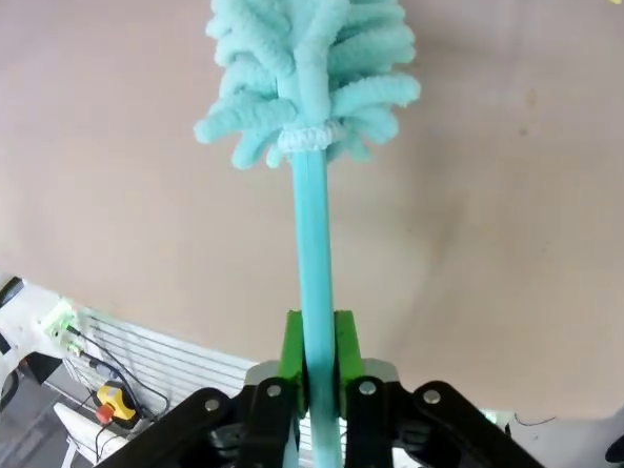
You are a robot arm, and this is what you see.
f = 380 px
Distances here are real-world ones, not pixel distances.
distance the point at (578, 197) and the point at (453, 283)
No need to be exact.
0.12 m
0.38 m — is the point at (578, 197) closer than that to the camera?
yes
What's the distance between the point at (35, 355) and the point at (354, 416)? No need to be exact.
2.25 m
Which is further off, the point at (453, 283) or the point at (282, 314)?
the point at (282, 314)
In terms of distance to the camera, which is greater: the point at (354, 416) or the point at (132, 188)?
the point at (132, 188)
